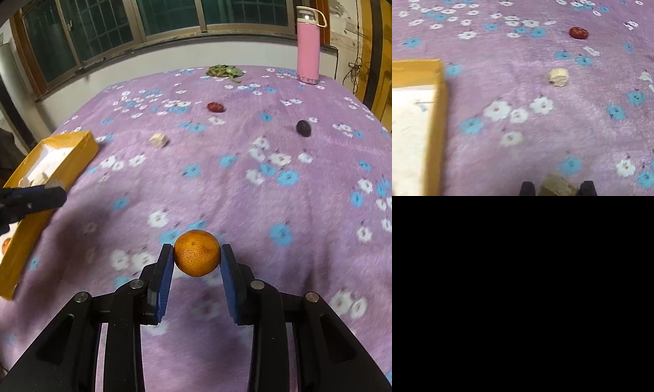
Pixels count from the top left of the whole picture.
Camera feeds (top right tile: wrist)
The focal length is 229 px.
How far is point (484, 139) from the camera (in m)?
0.199
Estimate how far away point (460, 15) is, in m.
0.320
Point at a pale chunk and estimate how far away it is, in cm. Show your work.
Position in the image: (559, 77)
Edges: (546, 77), (569, 77)
Size in pixels = 569 − 546 = 23 px
Real size ≈ 2.5 cm
Distance from the camera = focal length × real size ÷ size in pixels = 229 × 2.5 ÷ 23 = 24.9 cm
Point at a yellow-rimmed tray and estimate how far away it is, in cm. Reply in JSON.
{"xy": [441, 111], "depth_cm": 18.2}
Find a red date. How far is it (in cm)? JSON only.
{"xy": [578, 33], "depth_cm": 32.4}
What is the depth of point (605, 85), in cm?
27.7
